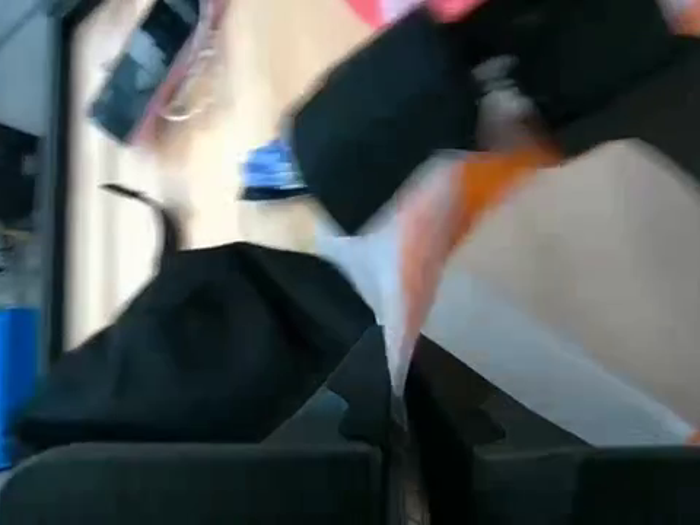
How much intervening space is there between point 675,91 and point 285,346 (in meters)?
0.186

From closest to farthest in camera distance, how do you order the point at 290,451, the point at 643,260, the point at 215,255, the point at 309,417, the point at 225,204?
the point at 290,451
the point at 309,417
the point at 643,260
the point at 215,255
the point at 225,204

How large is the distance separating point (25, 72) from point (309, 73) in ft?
10.575

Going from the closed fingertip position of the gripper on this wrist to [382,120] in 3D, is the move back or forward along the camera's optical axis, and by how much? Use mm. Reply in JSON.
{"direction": "back", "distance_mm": 29}

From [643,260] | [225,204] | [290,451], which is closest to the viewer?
[290,451]

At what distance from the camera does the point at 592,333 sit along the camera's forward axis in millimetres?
200

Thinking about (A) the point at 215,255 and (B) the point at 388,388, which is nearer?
(B) the point at 388,388

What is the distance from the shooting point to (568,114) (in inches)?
3.19

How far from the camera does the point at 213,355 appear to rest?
0.742ft

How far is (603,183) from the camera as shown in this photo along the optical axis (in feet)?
0.678

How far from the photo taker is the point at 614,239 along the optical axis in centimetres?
20.1

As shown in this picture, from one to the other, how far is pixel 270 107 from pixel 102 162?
0.211 m

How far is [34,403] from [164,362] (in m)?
0.076

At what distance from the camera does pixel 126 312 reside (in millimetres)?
249

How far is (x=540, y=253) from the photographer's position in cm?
21.7

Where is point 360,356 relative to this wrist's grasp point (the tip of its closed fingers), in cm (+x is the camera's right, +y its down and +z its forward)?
(-0.9, -0.3, -2.2)

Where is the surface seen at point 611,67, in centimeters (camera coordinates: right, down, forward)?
(4.3, -3.2, 7.7)

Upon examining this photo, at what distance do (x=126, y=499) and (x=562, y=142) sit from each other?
0.269 feet

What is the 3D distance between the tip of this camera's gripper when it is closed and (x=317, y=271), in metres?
0.119

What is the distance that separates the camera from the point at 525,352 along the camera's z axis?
0.701 ft

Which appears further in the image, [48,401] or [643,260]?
[48,401]

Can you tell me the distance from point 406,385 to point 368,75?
5.6 cm

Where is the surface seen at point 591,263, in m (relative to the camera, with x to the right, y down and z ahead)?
(0.105, 0.000, 0.205)

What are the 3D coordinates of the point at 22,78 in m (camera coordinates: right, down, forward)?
(-1.922, -1.083, 2.764)

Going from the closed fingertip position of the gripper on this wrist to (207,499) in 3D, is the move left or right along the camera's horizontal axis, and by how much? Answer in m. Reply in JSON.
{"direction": "left", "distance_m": 0.022}

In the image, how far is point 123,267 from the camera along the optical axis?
40.0cm

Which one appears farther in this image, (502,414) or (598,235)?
(598,235)
